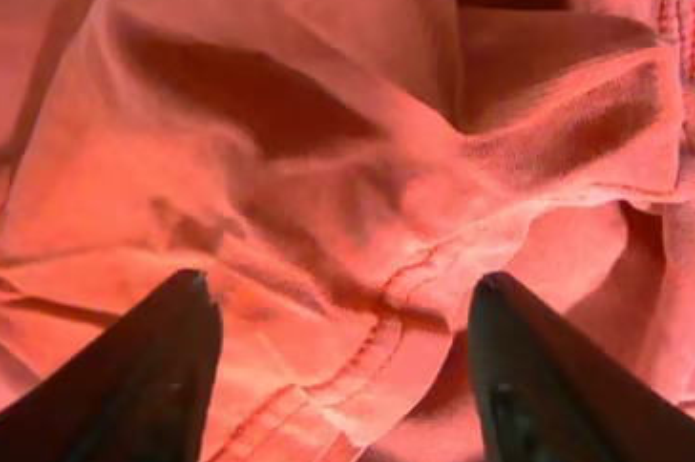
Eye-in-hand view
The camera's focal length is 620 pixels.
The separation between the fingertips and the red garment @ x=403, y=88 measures 0.046 m.
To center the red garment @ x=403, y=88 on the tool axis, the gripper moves 0.011 m right and 0.037 m up.
